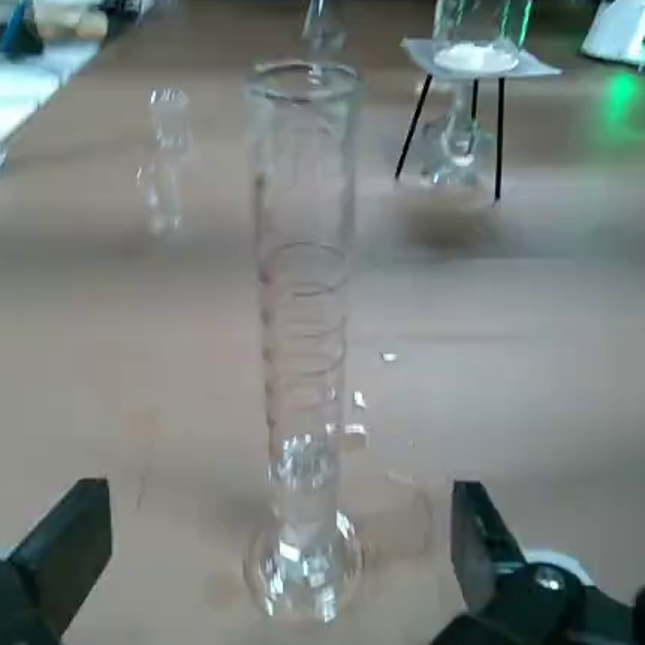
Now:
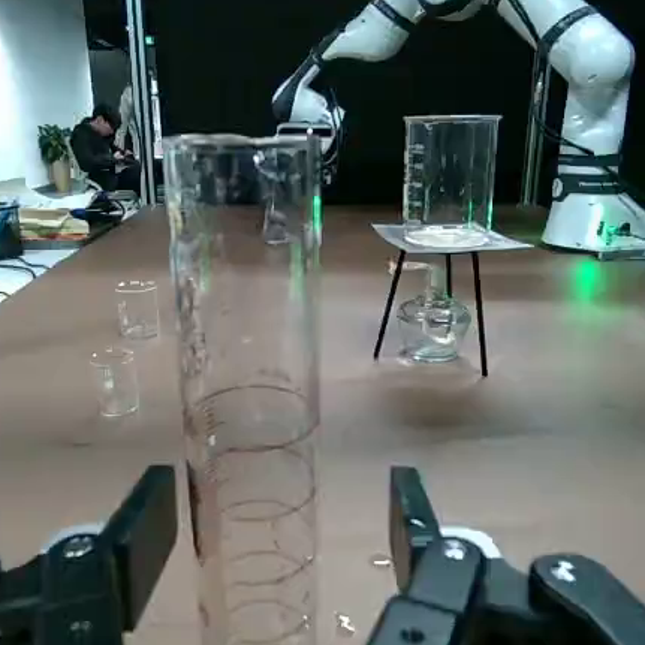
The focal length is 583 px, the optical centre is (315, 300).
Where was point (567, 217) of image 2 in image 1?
[614, 23]
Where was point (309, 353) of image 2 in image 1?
[347, 226]
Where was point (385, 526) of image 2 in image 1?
[395, 329]
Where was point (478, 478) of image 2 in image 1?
[478, 292]
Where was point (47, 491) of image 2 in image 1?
[114, 293]
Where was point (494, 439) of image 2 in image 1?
[498, 259]
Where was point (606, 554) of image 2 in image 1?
[574, 358]
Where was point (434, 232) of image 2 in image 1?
[464, 52]
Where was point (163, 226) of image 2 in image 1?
[183, 21]
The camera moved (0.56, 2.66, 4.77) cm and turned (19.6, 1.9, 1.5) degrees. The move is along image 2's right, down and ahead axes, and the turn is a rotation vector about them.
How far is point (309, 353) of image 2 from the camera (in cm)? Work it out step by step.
Same point in image 1: (347, 226)
Lens distortion: small
With the camera's turn undone = (347, 226) rotated by (-19.6, -1.9, -1.5) degrees = (328, 427)
Disparity in y = 427 - 353 = 74 px
Pixels from centre = 427 - 300 = 127 px
Depth = (focal length * move down - pixels from centre * move ahead) / disparity = (583 * 2.66 - 127 * 4.77) / 74 = (1550.78 - 605.79) / 74 = 944.99 / 74 = 12.8 cm
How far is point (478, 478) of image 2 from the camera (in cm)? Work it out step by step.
Same point in image 1: (478, 292)
Lens distortion: small
With the camera's turn undone = (478, 292) rotated by (-19.6, -1.9, -1.5) degrees = (468, 493)
Disparity in y = 493 - 478 = 15 px
Pixels from centre = 493 - 300 = 193 px
Depth = (focal length * move down - pixels from centre * move ahead) / disparity = (583 * 2.66 - 193 * 4.77) / 15 = (1550.78 - 920.61) / 15 = 630.17 / 15 = 42.0 cm
